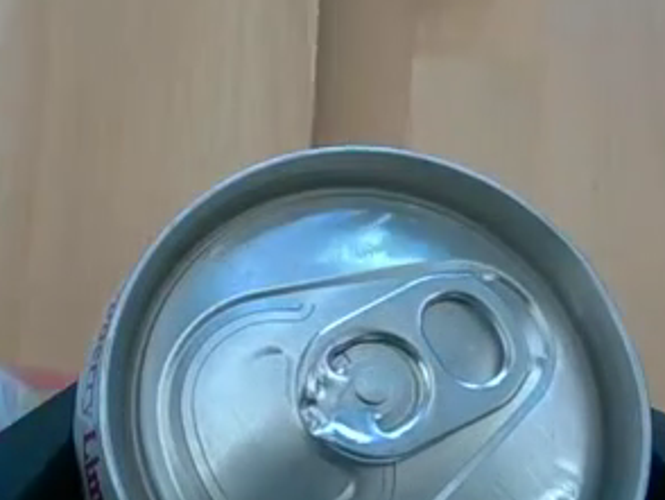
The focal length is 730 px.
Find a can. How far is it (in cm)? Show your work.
Pixel: (360, 433)
Endpoints: (78, 411), (648, 411)
Size in pixels = 648 - 78 = 570 px
Physical size ≈ 6.2 cm
Depth = focal length · physical size / size in pixels = 730 · 6.2 / 570 = 7.9 cm
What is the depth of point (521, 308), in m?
0.086
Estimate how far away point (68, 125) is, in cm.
24.8
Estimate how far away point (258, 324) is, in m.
0.085
